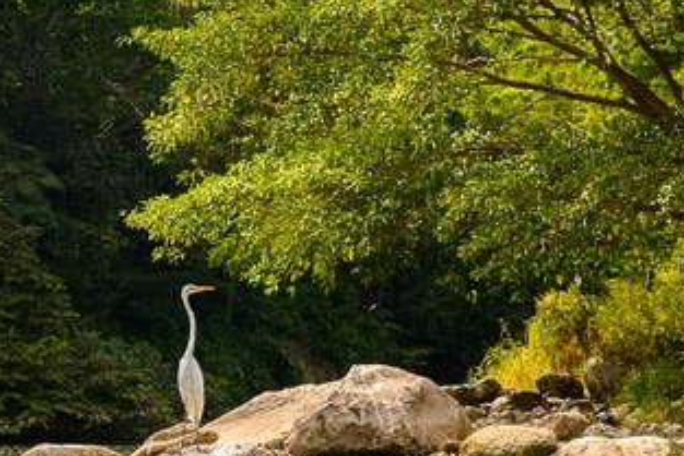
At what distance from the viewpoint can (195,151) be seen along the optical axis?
57.1 metres

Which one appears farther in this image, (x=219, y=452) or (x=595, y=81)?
(x=595, y=81)

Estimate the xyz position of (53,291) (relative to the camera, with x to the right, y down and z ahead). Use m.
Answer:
(-7.35, 1.62, 57.53)

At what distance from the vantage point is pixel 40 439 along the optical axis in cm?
5430

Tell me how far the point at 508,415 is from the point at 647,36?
7159mm

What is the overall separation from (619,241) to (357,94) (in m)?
4.62

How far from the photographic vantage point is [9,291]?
5682 cm

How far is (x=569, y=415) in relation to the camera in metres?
34.4

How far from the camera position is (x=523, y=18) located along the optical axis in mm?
32900

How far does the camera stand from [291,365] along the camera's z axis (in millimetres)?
66978

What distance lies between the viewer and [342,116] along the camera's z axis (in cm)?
3514

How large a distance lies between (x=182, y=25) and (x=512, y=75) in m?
24.8

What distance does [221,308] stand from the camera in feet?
219

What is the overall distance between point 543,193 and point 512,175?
510 millimetres

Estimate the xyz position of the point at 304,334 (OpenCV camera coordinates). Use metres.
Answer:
(-1.12, 3.23, 68.50)

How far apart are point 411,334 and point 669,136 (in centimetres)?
4011

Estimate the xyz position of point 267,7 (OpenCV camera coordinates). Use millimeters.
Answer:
(-1283, -3812, 39127)

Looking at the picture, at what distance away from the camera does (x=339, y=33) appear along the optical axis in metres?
36.3

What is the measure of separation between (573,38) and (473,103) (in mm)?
4065
